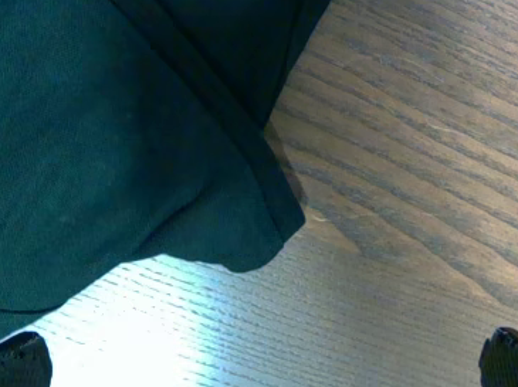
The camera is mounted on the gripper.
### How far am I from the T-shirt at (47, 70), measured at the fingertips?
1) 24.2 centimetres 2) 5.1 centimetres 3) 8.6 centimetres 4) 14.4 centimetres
4) 14.4 centimetres

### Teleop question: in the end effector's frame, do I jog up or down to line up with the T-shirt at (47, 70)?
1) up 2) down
1) up

